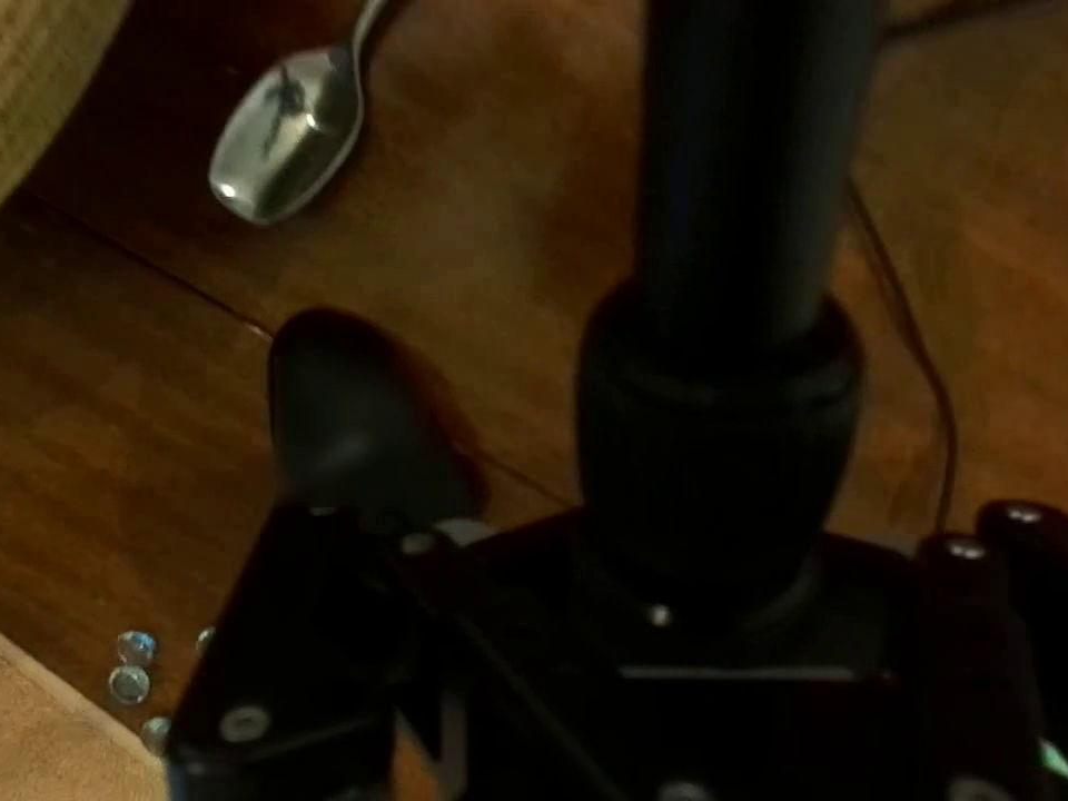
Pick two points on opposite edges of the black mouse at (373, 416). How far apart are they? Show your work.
Real span ~ 5.9 cm
Edge pixels: (270, 436), (429, 406)
Span in pixels = sqrt((429 - 270)**2 + (436 - 406)**2) = 162 px
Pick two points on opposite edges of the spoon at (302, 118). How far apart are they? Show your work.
Real span ~ 7.2 cm
Edge pixels: (229, 209), (365, 42)
Span in pixels = sqrt((365 - 229)**2 + (209 - 42)**2) = 215 px
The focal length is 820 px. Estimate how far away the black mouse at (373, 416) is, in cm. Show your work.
Depth = focal length * real span / span in pixels = 820 * 5.9 / 162 = 29.9 cm
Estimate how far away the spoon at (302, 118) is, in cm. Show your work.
Depth = focal length * real span / span in pixels = 820 * 7.2 / 215 = 27.5 cm
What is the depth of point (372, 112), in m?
0.28
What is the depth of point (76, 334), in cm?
32.4
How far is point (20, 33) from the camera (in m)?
0.19
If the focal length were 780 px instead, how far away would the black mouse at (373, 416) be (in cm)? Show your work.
Depth = focal length * real span / span in pixels = 780 * 5.9 / 162 = 28.4 cm
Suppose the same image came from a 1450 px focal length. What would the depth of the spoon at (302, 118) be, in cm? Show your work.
Depth = focal length * real span / span in pixels = 1450 * 7.2 / 215 = 48.6 cm
